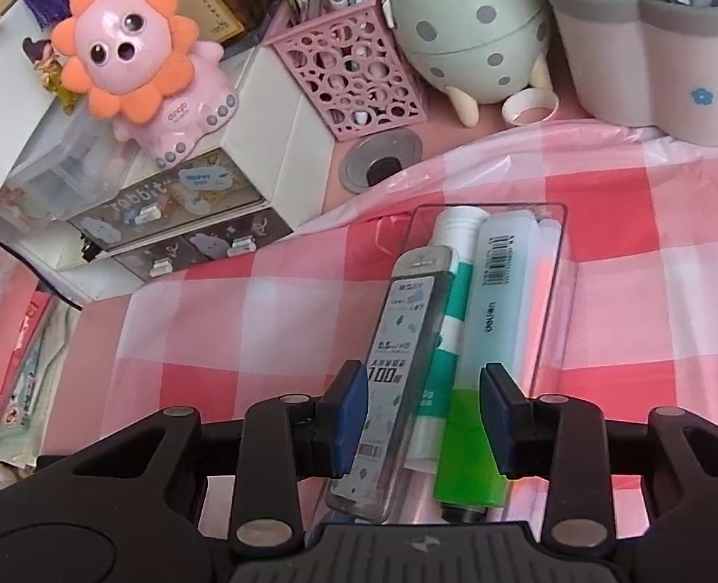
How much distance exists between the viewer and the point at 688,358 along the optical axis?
192 millimetres

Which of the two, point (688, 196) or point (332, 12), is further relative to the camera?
point (332, 12)

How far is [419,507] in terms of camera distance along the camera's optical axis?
0.171m

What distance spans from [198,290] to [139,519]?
0.273 metres

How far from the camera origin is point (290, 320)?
294 mm

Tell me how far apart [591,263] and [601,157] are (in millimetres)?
64

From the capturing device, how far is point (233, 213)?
30.2cm

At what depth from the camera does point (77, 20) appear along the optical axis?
0.211 metres

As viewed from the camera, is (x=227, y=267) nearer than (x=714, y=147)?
No

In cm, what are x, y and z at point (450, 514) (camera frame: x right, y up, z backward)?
(2.9, -7.4, -16.5)

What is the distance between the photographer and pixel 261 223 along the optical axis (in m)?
0.307

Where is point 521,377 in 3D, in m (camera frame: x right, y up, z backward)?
(0.055, -0.030, -0.177)

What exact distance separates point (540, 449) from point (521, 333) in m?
0.095

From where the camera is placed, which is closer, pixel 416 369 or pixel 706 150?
pixel 416 369

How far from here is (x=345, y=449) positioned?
0.336 ft

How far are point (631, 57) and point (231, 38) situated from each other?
0.230 metres

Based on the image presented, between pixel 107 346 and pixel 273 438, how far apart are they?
35.2cm

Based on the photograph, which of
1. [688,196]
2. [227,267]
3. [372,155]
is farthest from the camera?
[372,155]

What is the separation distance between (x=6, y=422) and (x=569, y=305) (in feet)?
1.990

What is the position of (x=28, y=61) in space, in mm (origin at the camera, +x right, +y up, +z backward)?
(-219, 140, -273)

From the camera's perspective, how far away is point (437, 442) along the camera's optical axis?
179 mm

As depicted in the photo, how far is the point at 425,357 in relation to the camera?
0.196 metres

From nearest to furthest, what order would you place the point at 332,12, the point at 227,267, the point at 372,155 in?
the point at 332,12 < the point at 227,267 < the point at 372,155
